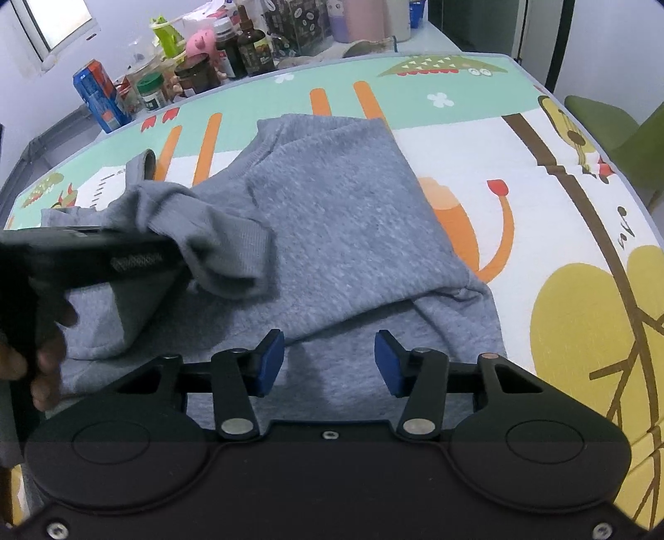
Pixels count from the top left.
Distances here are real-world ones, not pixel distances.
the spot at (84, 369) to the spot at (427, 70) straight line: 0.55 meters
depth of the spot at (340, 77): 0.38 meters
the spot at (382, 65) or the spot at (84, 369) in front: The spot at (84, 369)
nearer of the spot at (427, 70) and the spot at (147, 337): The spot at (147, 337)
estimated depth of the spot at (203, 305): 0.22 meters
